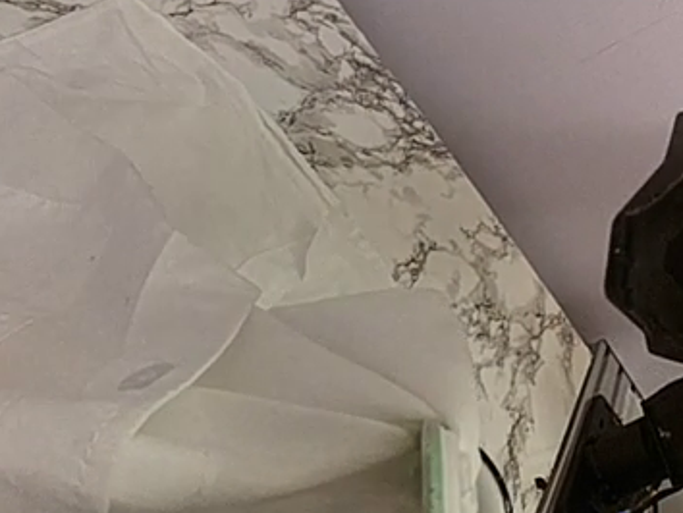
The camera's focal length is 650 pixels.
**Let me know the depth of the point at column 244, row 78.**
50.2 centimetres

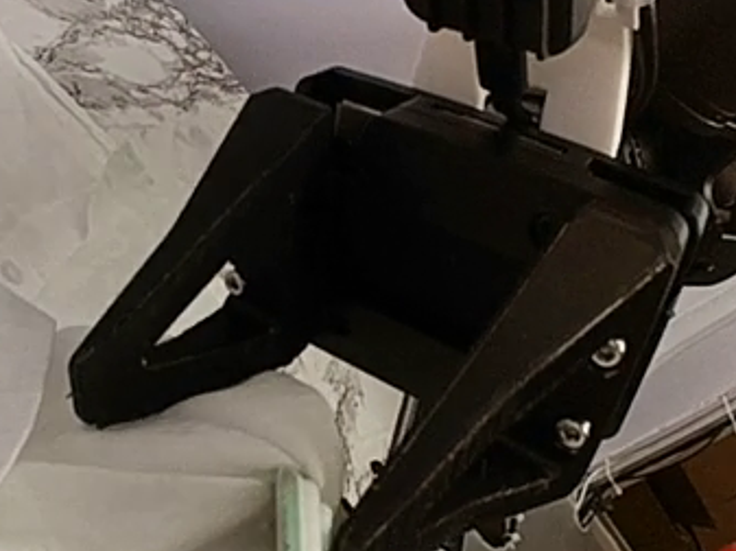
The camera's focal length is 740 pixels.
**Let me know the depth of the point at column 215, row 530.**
11.7 centimetres

